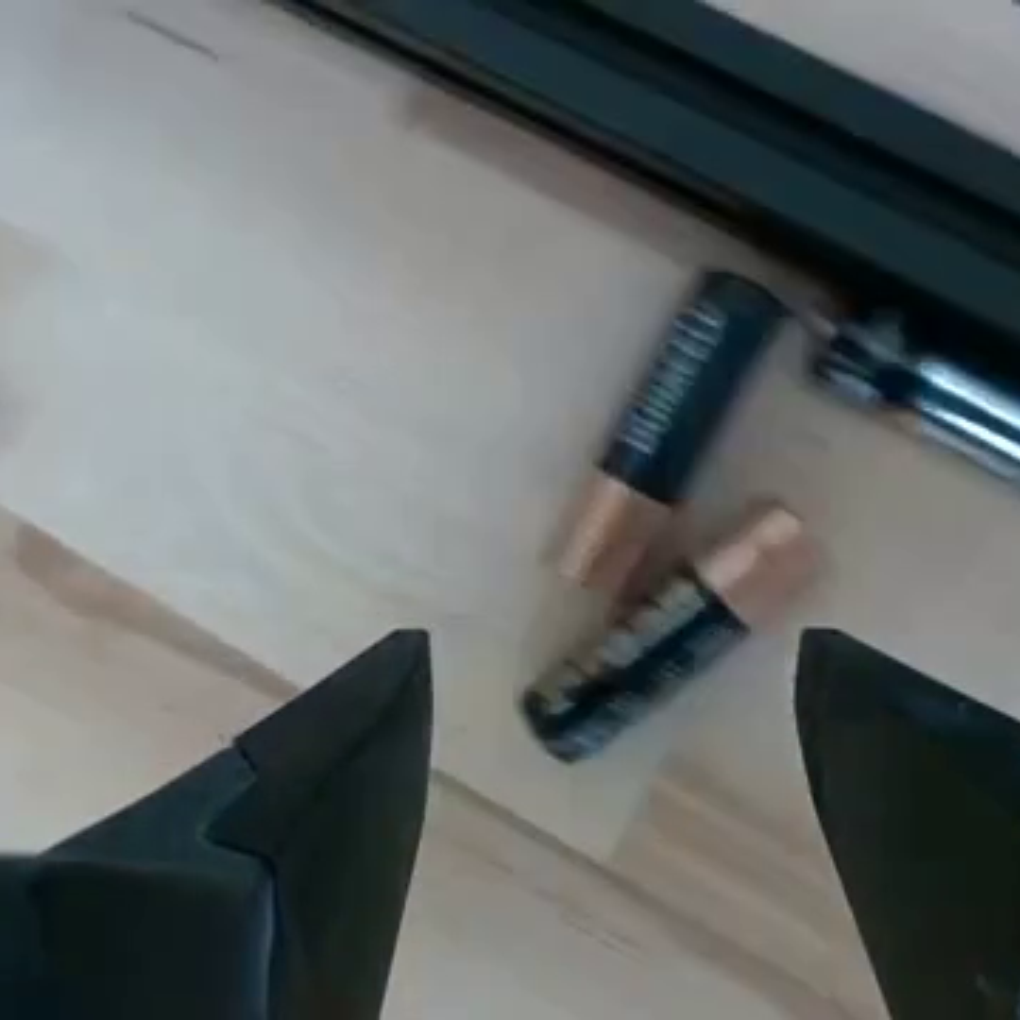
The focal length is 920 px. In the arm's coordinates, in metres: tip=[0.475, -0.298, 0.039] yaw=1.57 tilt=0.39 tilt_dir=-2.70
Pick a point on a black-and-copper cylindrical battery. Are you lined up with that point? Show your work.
Black-and-copper cylindrical battery: pixel (735, 585)
Spot straight below the gripper: (625, 647)
Offset right in the image ≈ 0.016 m
Offset up in the image ≈ 0.009 m
Image right, in the arm's axes = (cos(yaw), sin(yaw)) = (cos(1.57), sin(1.57)) = (0.001, 1.000)
Image up, in the arm's axes = (-sin(yaw), cos(yaw)) = (-1.000, 0.001)
Move = offset right × image right + offset up × image up = 0.016 × (0.001, 1.000) + 0.009 × (-1.000, 0.001) = (-0.009, 0.016) m
Goal = tip + move = (0.475, -0.298) + (-0.009, 0.016) = (0.466, -0.282) m
Length of the move = √((-0.009)² + 0.016²) = 0.018 m
Lined up (within 0.02 m)? 0.018 < 0.02, so yes
